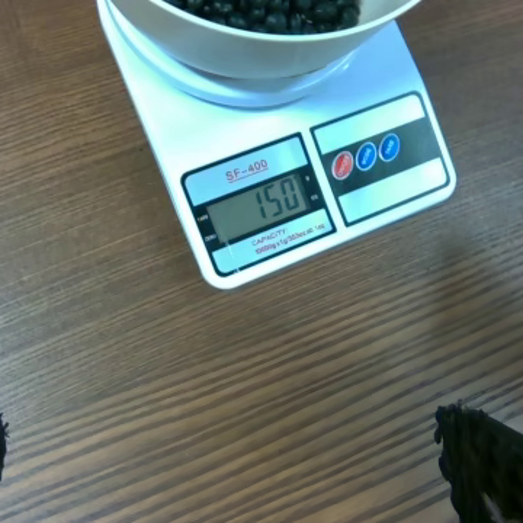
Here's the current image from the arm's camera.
What's the remaining forward stroke to the white bowl at (234,53) (millimeters)? Roughly is fine.
Answer: 119 mm
What's the remaining forward stroke to the white scale at (305,160) (millimeters)? Roughly is fine.
Answer: 172 mm
need to line up on the white scale at (305,160), how much each way
Give it in millimeters. Roughly is fine.
Answer: 38 mm right, then 12 mm up
